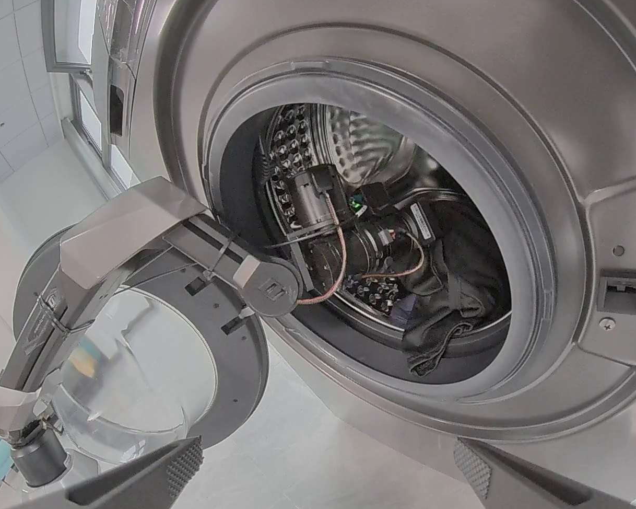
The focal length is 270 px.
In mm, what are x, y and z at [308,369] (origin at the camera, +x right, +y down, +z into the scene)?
(-16, 195, 434)

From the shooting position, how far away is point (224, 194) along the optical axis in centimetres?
26.1

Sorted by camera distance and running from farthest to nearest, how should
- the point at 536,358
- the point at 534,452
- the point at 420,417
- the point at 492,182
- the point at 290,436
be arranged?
the point at 290,436, the point at 420,417, the point at 534,452, the point at 536,358, the point at 492,182

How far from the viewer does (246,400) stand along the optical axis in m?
0.40

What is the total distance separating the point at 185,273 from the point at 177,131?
0.17 metres

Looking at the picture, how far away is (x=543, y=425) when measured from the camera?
0.479ft

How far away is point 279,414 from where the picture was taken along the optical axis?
0.71m

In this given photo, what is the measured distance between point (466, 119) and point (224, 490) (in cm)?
87.3

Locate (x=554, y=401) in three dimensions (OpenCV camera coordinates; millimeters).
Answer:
(166, 94, 132)

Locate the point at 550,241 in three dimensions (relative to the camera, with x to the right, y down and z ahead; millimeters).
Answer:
(100, -10, 96)

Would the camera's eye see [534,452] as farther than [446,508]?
No

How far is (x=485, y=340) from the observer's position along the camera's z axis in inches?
8.85

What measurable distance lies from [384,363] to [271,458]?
0.53m

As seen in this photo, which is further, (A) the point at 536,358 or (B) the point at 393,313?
(B) the point at 393,313

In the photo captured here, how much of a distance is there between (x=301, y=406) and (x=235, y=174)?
677 mm

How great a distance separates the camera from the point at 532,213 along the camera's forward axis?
96mm

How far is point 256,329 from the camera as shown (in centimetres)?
38.2

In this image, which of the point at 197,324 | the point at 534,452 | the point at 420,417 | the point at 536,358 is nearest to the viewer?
the point at 536,358

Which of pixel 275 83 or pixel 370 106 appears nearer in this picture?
pixel 370 106

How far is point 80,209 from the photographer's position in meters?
2.84

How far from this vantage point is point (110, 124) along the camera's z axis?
299 mm

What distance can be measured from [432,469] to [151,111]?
26.80 inches

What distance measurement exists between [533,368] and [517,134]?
0.14 meters
